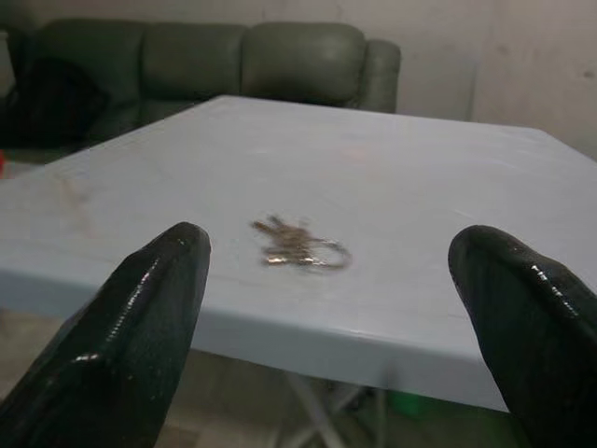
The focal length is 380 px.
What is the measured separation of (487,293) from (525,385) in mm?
20

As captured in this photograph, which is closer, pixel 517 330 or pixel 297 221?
pixel 517 330

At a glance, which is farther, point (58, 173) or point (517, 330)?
point (58, 173)

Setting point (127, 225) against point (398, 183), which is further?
point (398, 183)

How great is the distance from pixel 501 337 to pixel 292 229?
269 mm

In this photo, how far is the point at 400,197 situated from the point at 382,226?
0.286ft

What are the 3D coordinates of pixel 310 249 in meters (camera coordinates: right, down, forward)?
(0.011, 0.027, 0.312)

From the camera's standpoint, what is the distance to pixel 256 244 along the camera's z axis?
319mm

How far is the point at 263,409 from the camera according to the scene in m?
0.94

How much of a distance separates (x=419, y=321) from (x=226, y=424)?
0.82m

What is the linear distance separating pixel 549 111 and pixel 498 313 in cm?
108.3

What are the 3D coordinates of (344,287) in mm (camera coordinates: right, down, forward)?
(34, 49, 270)

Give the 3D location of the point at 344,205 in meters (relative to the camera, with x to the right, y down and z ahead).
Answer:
(0.050, -0.012, 0.400)

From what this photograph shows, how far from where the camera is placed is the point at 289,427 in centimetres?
89.3

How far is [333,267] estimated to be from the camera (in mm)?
291

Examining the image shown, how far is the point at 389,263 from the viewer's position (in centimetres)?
29.8

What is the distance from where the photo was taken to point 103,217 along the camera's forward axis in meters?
0.35

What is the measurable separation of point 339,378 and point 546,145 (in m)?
0.71

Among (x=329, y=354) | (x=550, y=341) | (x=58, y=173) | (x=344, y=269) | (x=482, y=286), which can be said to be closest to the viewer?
(x=550, y=341)

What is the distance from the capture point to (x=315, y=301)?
0.831 feet

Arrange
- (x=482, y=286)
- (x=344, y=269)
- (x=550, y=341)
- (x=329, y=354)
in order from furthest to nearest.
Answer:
(x=344, y=269)
(x=329, y=354)
(x=482, y=286)
(x=550, y=341)

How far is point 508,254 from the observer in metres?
0.08

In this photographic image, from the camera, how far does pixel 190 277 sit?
0.09 metres
